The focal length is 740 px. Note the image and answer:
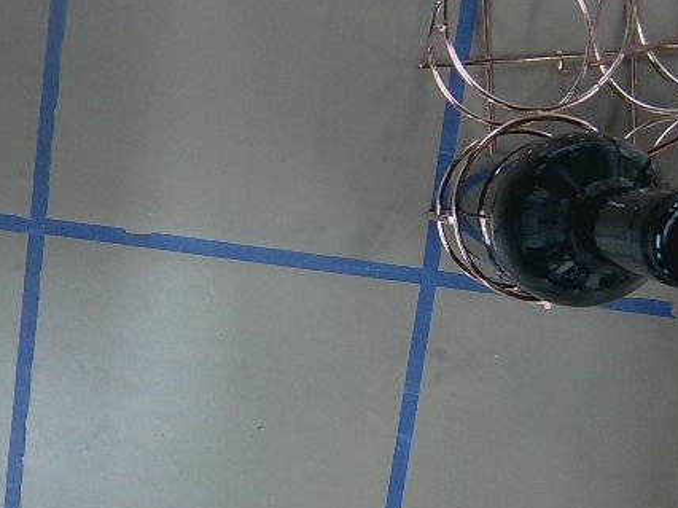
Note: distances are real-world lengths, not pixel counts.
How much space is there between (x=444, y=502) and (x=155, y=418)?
0.635 ft

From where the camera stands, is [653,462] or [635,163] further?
[653,462]

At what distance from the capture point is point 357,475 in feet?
1.528

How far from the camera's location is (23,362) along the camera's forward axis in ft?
1.524

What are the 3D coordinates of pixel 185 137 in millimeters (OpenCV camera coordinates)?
(-93, -70, 454)

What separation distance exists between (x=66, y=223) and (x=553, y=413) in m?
0.327

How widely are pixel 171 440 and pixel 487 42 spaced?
0.315 metres

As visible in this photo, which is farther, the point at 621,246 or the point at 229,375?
the point at 229,375

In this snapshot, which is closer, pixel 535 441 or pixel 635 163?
pixel 635 163

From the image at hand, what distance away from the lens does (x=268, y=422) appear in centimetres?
46.5

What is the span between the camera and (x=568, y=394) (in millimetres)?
460

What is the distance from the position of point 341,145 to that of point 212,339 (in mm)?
145

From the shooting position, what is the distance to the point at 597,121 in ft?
1.470

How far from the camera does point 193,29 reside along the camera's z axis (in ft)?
1.476

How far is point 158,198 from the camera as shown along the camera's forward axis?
17.98 inches

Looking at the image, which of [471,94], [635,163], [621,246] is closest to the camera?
[621,246]

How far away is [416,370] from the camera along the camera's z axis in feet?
1.511

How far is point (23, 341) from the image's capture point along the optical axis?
0.464 metres

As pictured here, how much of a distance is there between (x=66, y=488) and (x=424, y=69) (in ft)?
1.140

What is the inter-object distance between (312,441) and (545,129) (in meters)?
0.241

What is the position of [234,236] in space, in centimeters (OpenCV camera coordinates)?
(-6.4, -1.1, 45.7)

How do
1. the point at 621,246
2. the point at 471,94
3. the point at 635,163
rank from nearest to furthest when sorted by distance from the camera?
1. the point at 621,246
2. the point at 635,163
3. the point at 471,94

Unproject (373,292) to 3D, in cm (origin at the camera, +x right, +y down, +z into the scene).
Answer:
(2.1, 2.4, 45.8)
